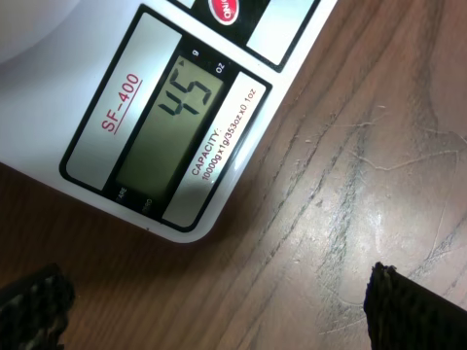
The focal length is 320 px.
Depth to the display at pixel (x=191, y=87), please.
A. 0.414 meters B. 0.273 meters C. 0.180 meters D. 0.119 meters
D. 0.119 meters
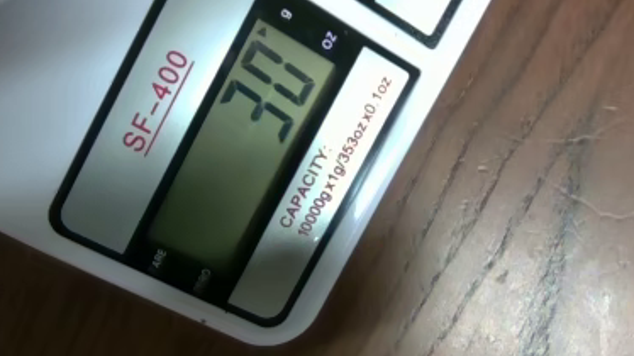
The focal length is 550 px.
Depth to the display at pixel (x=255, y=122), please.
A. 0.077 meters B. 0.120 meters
B. 0.120 meters
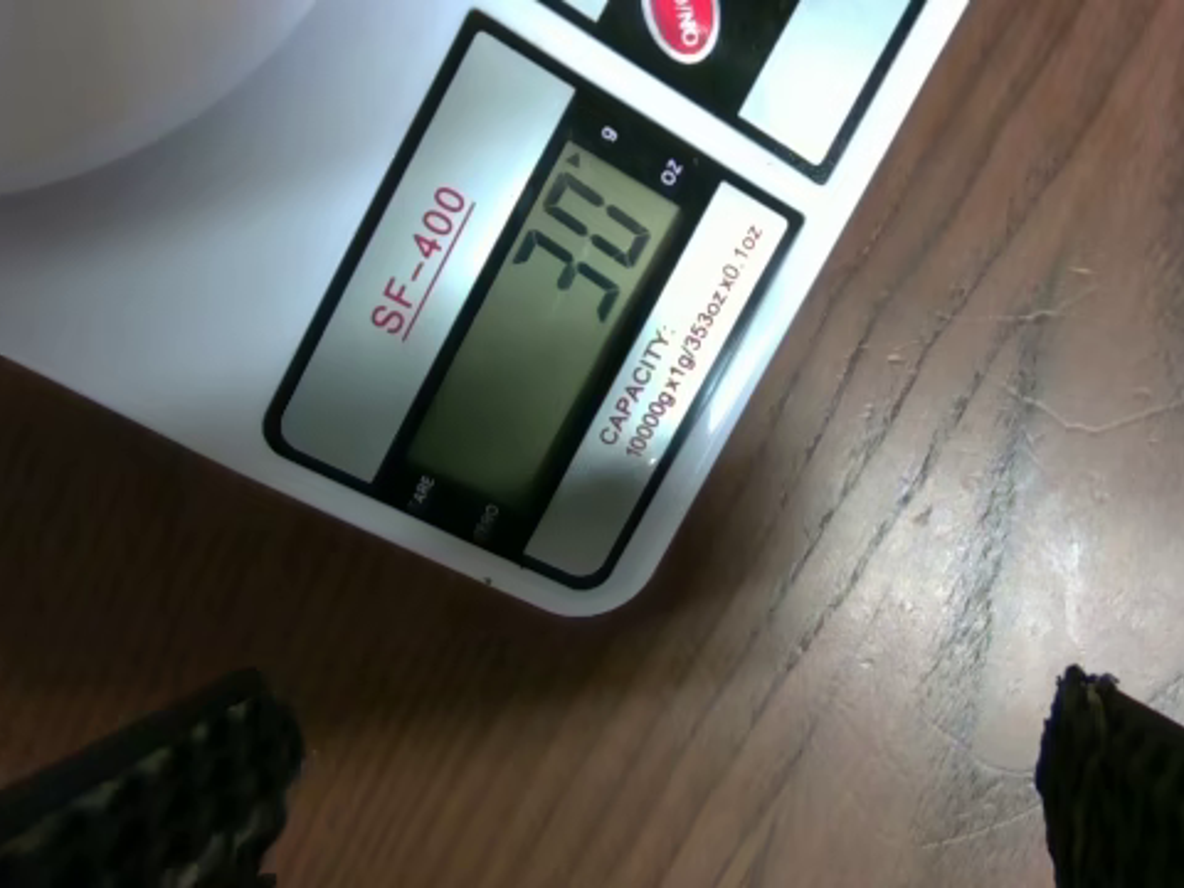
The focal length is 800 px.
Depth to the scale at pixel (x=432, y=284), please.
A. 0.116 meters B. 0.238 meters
A. 0.116 meters
